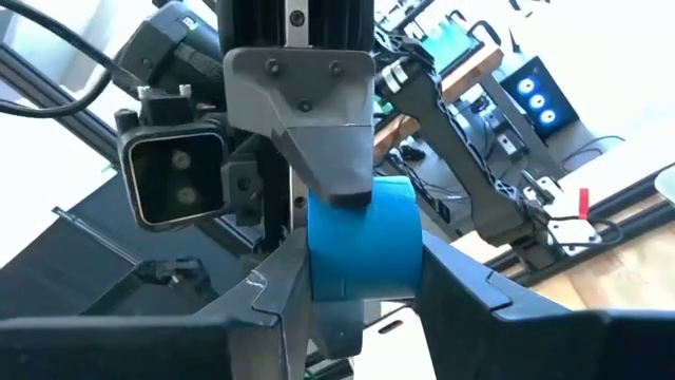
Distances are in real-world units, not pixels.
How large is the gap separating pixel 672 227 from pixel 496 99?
43.84 inches

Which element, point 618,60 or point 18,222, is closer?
point 618,60

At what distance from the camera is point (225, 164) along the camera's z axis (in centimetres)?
17.1

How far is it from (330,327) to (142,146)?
114 millimetres

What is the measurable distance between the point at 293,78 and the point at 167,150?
74 millimetres

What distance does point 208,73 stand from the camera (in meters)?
0.205

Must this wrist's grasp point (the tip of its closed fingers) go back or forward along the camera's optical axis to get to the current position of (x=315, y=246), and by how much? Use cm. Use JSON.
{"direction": "back", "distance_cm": 2.0}

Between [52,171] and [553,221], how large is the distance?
354.7cm

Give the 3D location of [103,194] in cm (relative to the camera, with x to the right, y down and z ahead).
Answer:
(-152.0, 4.8, 223.6)

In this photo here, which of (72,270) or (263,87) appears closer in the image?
(263,87)

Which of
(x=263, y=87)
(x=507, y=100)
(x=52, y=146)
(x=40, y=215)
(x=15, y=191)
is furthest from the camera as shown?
(x=52, y=146)

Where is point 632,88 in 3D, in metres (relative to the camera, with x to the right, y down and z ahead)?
(1.553, -0.518, 1.768)

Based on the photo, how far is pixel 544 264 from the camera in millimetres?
534

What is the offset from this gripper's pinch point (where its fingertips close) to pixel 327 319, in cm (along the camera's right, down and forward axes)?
(-1.3, 2.4, 0.1)

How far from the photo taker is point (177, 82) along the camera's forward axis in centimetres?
20.4

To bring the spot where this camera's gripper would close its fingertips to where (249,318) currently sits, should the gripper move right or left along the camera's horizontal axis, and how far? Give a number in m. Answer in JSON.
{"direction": "left", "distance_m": 0.025}

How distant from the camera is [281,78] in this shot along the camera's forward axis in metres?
0.128

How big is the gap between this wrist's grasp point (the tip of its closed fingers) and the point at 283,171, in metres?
0.073

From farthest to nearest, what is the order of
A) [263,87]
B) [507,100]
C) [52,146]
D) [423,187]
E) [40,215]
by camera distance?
[52,146], [40,215], [423,187], [507,100], [263,87]

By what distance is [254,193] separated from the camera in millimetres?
173

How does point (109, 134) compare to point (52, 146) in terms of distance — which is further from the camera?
point (52, 146)

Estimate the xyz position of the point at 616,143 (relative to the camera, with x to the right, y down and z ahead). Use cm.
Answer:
(133.5, -21.0, 160.6)

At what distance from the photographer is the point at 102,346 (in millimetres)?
34

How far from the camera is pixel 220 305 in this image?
6.1 cm

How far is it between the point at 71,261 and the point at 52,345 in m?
2.409

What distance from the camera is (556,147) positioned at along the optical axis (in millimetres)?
1879

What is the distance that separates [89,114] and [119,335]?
576 millimetres
